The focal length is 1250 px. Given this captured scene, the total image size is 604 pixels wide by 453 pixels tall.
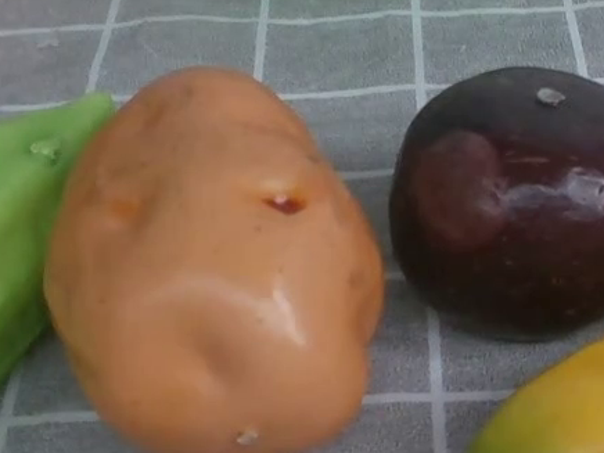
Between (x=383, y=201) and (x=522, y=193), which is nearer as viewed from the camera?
(x=522, y=193)

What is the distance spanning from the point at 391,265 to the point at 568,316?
5.5 centimetres

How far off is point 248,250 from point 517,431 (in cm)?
6.3

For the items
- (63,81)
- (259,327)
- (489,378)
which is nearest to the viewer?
(259,327)

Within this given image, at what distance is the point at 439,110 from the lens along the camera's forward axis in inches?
11.04

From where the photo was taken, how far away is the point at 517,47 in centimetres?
38.0

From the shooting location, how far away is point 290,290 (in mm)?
238

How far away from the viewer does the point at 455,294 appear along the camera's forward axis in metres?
0.275

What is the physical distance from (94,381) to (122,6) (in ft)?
0.661

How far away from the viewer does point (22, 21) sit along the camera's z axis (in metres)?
0.417

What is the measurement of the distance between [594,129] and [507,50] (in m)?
0.117

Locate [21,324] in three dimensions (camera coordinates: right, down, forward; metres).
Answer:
(-0.062, 0.022, 0.284)

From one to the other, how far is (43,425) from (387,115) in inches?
5.27

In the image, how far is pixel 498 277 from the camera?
26.7 centimetres

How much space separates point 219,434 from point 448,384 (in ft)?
0.204

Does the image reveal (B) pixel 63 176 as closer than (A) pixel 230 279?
No

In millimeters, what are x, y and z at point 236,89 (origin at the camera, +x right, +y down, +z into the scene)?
(-14, -30, 278)

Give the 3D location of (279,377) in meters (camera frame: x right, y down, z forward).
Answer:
(-0.004, 0.028, 0.237)

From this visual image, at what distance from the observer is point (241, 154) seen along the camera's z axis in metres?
0.254

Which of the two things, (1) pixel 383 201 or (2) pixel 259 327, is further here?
(1) pixel 383 201

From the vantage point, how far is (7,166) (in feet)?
0.957

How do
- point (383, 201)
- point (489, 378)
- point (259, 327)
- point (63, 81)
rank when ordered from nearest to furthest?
point (259, 327), point (489, 378), point (383, 201), point (63, 81)

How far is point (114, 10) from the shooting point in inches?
16.46
